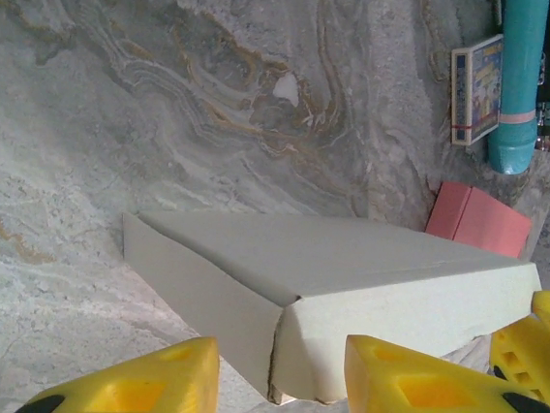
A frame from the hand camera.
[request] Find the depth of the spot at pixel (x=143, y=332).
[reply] Estimated at 221 mm.
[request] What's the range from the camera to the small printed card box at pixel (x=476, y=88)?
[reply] Somewhere near 345 mm.
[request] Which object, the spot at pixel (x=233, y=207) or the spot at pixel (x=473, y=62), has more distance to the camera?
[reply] The spot at pixel (x=473, y=62), it's more distant.
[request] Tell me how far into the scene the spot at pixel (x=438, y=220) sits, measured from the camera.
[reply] 377 mm.
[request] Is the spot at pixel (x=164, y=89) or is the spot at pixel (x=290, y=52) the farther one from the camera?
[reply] The spot at pixel (x=290, y=52).
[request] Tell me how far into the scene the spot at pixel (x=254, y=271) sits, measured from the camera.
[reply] The camera is 122 mm from the spot at pixel (x=254, y=271).
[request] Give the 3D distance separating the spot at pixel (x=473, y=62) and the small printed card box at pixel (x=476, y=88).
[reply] Roughly 25 mm.
